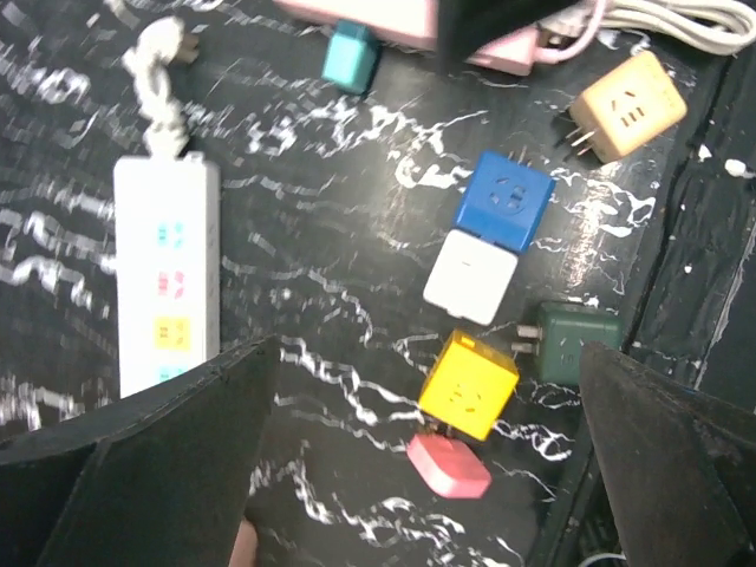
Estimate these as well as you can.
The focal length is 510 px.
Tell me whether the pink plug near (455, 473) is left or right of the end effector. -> Right for the pink plug near (455, 473).
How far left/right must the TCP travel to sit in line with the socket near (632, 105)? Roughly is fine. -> Roughly 0.14 m to the right.
